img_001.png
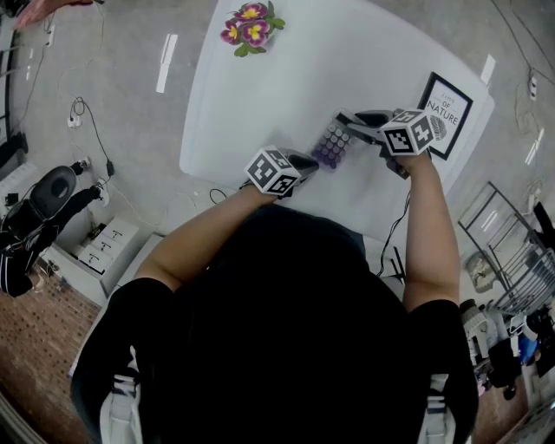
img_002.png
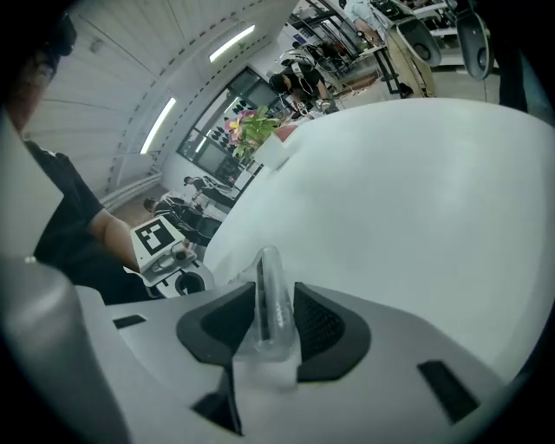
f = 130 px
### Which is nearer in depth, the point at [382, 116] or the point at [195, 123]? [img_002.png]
point at [382, 116]

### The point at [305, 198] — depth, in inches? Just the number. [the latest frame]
7.1

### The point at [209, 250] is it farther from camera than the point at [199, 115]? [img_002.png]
no

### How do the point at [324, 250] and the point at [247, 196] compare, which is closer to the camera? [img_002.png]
point at [324, 250]

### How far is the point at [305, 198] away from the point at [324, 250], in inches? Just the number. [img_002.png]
3.4

